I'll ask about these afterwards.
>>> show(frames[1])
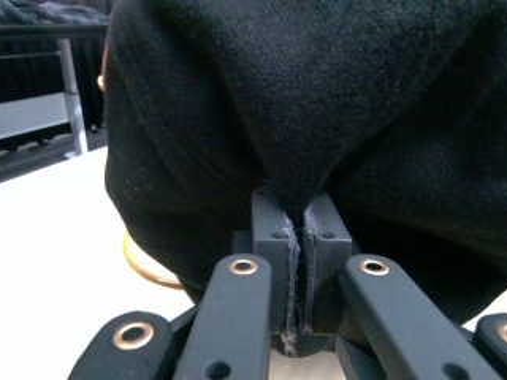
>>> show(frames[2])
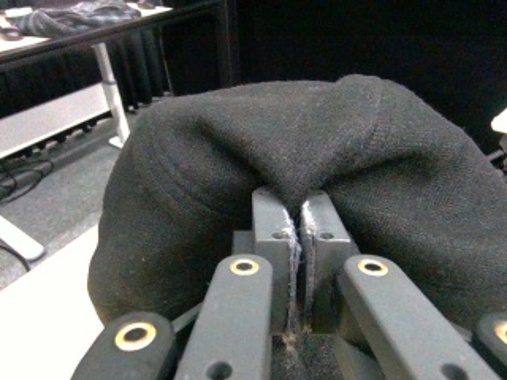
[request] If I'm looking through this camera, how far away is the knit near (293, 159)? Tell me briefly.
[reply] It's roughly 92 mm from the lens.
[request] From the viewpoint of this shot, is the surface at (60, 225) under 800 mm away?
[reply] Nope.
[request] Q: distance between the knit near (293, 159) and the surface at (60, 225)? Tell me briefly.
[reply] I get 1651 mm.
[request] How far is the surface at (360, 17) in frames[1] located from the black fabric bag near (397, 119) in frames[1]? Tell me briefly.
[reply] About 28 mm apart.
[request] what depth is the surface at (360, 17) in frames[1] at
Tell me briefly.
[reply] Around 70 mm.
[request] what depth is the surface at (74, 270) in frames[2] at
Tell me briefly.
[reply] Close to 471 mm.
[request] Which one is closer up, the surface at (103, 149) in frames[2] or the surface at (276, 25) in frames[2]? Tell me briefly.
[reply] The nearer one is the surface at (276, 25) in frames[2].
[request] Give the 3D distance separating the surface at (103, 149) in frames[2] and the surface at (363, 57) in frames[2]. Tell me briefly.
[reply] 1472 mm or so.
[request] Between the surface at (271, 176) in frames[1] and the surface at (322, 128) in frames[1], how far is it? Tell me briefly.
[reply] My estimate is 19 mm.
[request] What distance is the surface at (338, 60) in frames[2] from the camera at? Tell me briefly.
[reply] Roughly 1437 mm.
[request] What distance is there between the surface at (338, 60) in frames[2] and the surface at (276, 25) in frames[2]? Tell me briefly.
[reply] About 311 mm.
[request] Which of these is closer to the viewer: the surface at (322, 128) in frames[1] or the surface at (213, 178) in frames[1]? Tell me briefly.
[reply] The closer one is the surface at (322, 128) in frames[1].
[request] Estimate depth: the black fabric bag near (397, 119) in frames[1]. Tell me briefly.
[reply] 87 mm, roughly.
